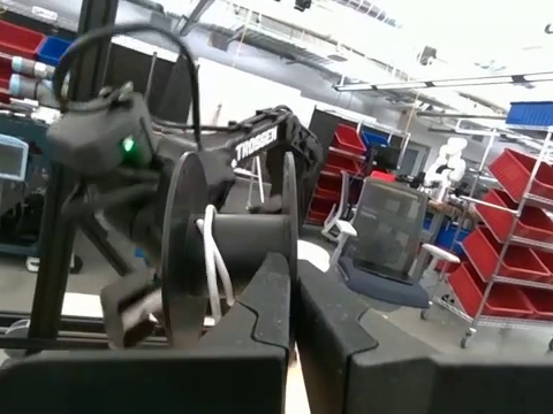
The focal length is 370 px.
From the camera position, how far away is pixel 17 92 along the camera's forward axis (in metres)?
1.946

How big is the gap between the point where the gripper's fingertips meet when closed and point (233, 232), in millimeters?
27

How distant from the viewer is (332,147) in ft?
15.895

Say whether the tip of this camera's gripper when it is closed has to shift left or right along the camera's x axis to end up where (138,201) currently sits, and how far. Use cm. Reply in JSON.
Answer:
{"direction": "left", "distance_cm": 11.9}

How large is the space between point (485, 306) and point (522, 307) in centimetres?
41.5

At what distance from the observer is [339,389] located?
0.208 ft

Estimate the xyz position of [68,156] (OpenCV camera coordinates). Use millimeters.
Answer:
(-156, -37, 269)

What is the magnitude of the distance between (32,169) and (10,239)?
480mm

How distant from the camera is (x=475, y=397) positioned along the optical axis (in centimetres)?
3.6

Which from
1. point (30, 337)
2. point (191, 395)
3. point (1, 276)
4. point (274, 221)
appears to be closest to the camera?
point (191, 395)

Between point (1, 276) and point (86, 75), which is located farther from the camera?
point (1, 276)

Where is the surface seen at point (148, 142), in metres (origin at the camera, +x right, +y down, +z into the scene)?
(-0.107, -0.054, 0.304)

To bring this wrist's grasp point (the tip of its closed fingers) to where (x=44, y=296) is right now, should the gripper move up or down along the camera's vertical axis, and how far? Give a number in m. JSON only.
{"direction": "down", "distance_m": 0.111}

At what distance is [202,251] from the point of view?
4.91 inches

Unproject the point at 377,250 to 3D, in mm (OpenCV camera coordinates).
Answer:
(694, 300, 2634)

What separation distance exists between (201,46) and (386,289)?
163.41 inches

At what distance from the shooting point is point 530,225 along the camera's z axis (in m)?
3.002

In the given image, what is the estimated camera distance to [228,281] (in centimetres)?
12.4

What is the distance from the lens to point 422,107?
217.36 inches

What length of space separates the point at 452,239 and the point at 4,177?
3465mm

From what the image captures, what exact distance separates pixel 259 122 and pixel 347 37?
4.851m

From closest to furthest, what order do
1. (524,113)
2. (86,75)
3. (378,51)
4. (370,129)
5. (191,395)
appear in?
1. (191,395)
2. (86,75)
3. (524,113)
4. (378,51)
5. (370,129)

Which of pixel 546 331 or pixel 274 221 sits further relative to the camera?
pixel 546 331

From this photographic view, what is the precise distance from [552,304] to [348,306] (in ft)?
13.380

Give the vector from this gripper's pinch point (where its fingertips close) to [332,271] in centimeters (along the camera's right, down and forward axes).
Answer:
(34.5, 39.5, 228.7)

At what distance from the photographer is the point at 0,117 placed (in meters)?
1.883

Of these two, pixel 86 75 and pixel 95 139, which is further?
pixel 86 75
